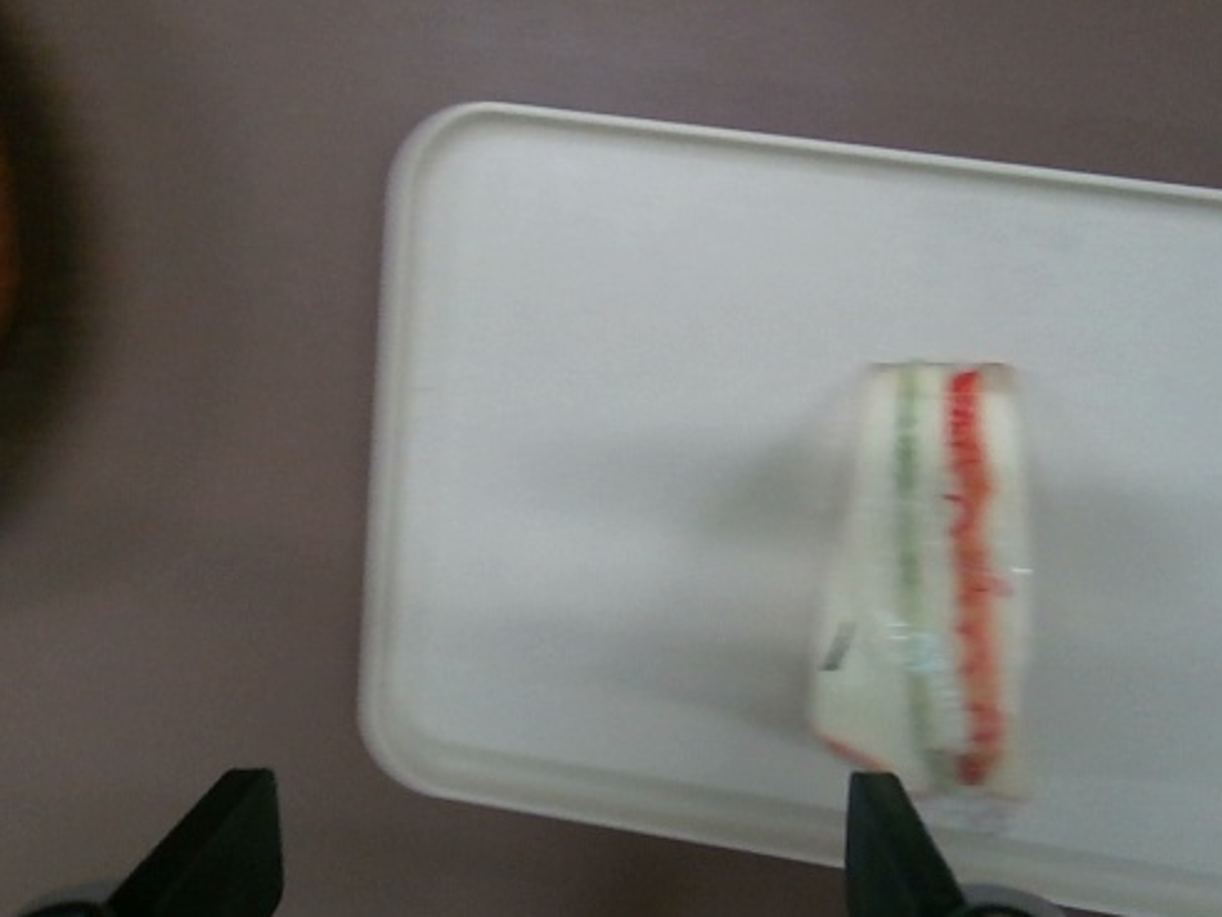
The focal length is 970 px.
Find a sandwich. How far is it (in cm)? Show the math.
Location: (937, 585)
Edge pixels: (825, 578), (1029, 592)
Size in pixels = sqrt((1029 - 825)^2 + (592 - 578)^2) = 204 px
True size ≈ 7.1 cm
Distance from the camera = focal length * true size / size in pixels = 970 * 7.1 / 204 = 33.8 cm
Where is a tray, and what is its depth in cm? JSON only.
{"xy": [587, 366], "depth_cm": 35.1}
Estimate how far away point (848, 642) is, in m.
0.343
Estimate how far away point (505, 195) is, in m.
0.341
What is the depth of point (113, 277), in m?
0.365
